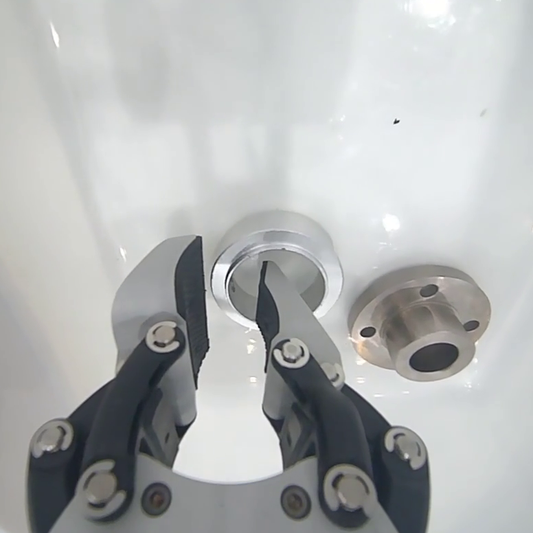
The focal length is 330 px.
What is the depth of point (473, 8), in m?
0.081
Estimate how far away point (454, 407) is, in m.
0.183
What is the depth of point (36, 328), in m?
0.170
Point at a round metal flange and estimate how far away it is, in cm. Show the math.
Location: (417, 323)
Endpoints: (397, 371), (440, 266)
Span in pixels = √((440 − 397)² + (371 − 266)²) = 113 px
True span ≈ 4.5 cm
Distance from the camera = focal length × true span ÷ span in pixels = 330 × 4.5 ÷ 113 = 13.1 cm
